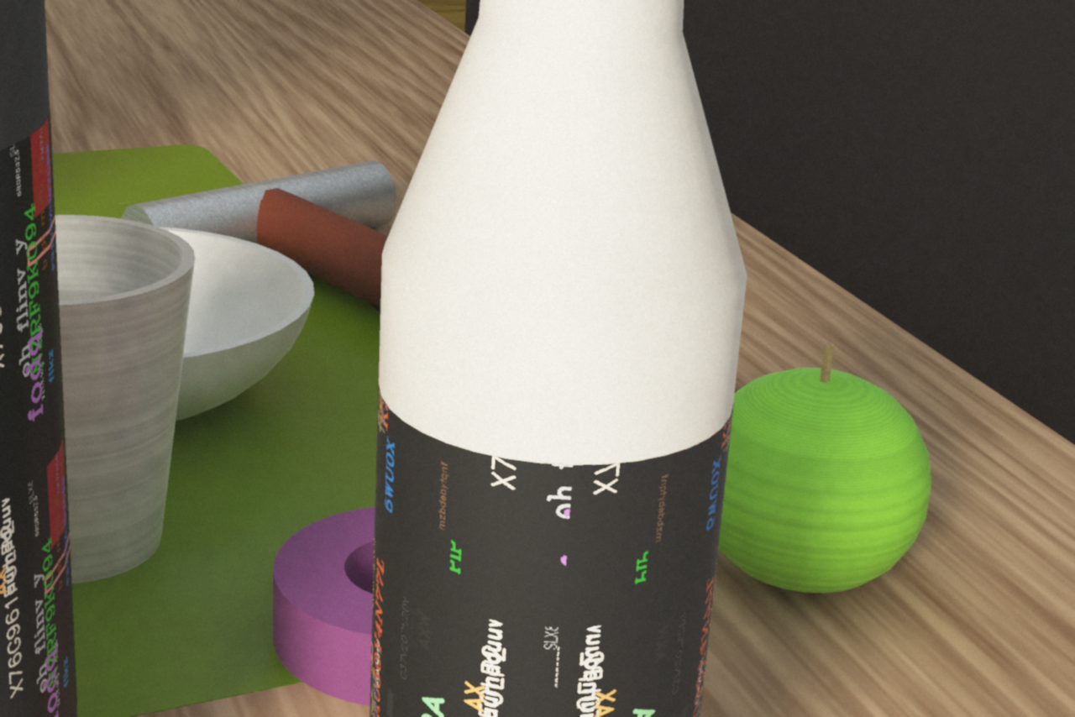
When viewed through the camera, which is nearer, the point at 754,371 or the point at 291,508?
the point at 291,508

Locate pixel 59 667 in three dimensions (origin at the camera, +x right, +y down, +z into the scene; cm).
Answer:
(-8.6, 5.5, 32.7)

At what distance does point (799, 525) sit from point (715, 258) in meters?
0.183

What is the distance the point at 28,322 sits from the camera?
0.296 m

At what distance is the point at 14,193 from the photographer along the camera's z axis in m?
0.286

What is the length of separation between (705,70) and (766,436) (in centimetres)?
76.0

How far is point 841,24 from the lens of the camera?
3.363 feet

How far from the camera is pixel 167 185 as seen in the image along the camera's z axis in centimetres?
77.9

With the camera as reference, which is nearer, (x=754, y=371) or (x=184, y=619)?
(x=184, y=619)

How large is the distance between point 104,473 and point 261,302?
0.154 meters

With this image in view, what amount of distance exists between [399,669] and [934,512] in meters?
0.262

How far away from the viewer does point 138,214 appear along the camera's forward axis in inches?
26.30

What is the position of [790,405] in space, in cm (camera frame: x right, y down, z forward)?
(6.4, 1.2, 46.2)

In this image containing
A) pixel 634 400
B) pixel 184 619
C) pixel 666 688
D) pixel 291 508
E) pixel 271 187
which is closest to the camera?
pixel 634 400

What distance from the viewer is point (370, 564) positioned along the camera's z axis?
45.8cm

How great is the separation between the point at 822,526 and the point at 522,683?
0.173 metres

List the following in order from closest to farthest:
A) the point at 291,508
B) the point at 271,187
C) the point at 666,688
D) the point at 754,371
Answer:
the point at 666,688, the point at 291,508, the point at 754,371, the point at 271,187

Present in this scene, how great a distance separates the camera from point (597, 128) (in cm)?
27.1

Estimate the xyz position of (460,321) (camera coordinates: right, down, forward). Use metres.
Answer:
(-0.012, -0.006, 0.277)

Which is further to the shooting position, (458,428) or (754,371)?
(754,371)

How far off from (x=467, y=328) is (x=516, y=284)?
0.036ft

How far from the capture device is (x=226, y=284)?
2.002ft

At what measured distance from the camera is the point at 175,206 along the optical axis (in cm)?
67.2
